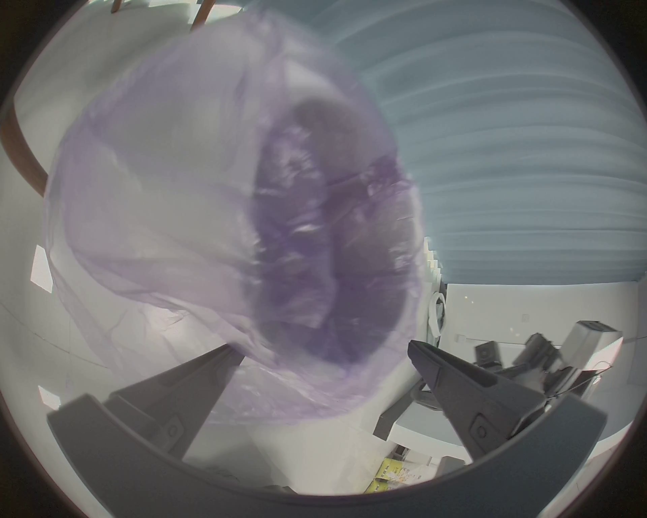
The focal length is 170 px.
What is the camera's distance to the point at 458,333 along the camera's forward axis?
1.405 meters

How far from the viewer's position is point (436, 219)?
826 mm

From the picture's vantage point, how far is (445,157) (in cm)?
49.5

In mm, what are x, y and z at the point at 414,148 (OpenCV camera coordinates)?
(310, -383, 495)

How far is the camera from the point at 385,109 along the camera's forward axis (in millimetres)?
404

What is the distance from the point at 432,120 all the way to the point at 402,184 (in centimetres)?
48.2

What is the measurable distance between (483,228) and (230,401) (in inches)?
47.60

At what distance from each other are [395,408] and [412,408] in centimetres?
12.9

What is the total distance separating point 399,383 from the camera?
916 millimetres

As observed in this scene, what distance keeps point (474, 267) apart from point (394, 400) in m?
1.137

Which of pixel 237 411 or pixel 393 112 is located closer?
pixel 237 411

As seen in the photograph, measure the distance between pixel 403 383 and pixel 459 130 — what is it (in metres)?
1.404

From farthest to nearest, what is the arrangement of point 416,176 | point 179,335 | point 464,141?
1. point 416,176
2. point 464,141
3. point 179,335

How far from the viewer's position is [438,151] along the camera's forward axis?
462mm

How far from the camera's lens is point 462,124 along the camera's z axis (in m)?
0.355

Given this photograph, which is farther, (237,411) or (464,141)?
(464,141)

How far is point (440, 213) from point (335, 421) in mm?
1017

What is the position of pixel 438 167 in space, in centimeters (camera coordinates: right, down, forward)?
(43.7, -35.2, 54.1)

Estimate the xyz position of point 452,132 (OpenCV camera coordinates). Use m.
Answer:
(0.399, -0.396, 0.387)

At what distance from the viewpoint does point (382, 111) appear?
0.411 m

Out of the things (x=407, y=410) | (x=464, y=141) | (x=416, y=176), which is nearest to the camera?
(x=464, y=141)

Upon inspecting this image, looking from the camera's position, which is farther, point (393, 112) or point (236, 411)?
point (393, 112)

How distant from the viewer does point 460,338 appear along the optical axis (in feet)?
4.507
